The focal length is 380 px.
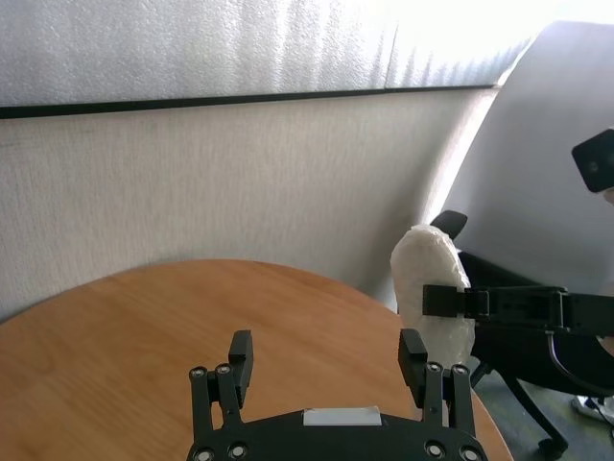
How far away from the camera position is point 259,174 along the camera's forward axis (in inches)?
26.82

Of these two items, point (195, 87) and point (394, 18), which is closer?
point (195, 87)

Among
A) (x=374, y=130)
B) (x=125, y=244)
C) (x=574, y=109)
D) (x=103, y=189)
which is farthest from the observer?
(x=574, y=109)

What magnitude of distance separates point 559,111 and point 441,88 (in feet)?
1.398

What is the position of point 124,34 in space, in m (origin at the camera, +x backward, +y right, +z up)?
(-0.412, -0.197, 0.221)

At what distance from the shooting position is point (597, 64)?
3.531ft

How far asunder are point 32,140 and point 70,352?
240 mm

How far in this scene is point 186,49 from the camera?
0.468 meters

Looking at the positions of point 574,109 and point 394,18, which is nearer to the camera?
point 394,18

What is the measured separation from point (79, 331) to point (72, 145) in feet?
0.730

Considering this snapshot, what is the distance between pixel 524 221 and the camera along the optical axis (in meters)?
1.224

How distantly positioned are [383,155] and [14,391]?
85.3 cm

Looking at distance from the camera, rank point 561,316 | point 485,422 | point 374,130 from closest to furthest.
point 561,316, point 485,422, point 374,130

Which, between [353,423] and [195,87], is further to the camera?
[195,87]

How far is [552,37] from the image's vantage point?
1.138 m

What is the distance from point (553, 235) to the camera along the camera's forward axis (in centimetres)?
118.8

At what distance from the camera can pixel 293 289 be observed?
56.7 cm

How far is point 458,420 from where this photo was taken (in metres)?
0.119

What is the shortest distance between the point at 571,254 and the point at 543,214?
0.149 meters

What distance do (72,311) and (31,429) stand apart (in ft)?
0.530

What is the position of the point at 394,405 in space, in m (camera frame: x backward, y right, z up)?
(-0.411, 0.101, -0.188)

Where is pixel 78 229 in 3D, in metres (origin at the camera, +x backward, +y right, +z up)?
(-0.487, -0.293, 0.007)

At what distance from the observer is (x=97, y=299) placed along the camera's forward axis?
0.502 meters
